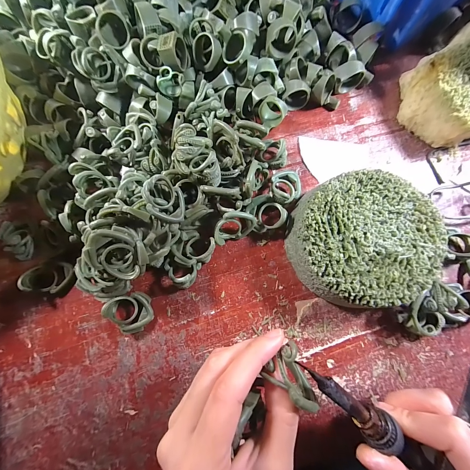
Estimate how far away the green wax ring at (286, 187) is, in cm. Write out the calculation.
Opposite edges: (285, 170), (285, 204)
Real span: about 3.1 cm
Apparent span = 204 - 170 = 34 px
Focal length: about 220 px
Depth = focal length * real span / apparent span = 220 * 3.1 / 34 = 20.1 cm
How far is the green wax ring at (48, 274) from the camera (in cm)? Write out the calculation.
Opposite edges: (16, 286), (75, 274)
Real span: about 5.3 cm
Apparent span = sqrt((75 - 16)^2 + (286 - 274)^2) = 60 px
Depth = focal length * real span / apparent span = 220 * 5.3 / 60 = 19.4 cm
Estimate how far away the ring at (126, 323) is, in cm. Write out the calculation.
Opposite edges: (101, 313), (154, 313)
Real span: about 4.5 cm
Apparent span = 154 - 101 = 53 px
Depth = focal length * real span / apparent span = 220 * 4.5 / 53 = 18.7 cm
